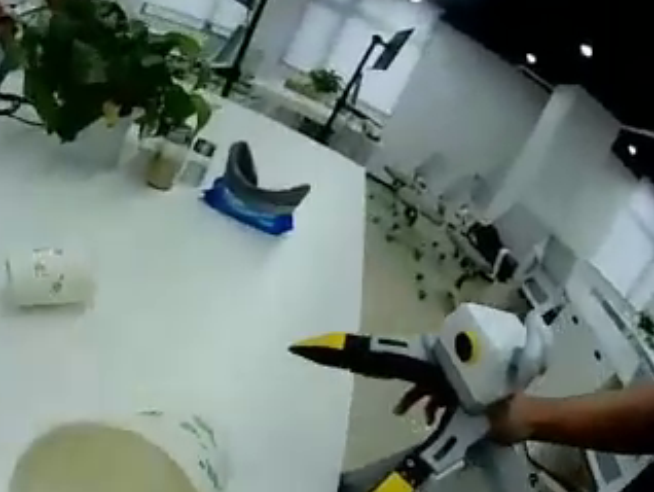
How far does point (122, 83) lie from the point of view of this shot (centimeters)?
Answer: Estimated at 61.5cm.
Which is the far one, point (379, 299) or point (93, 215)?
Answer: Point (379, 299) is farther.
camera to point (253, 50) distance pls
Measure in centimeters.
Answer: About 442.4cm.
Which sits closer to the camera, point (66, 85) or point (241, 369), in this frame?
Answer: That's point (241, 369).
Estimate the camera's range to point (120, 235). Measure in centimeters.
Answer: I'd say 57.0cm.
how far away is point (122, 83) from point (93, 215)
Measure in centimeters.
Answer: Close to 22.6cm.
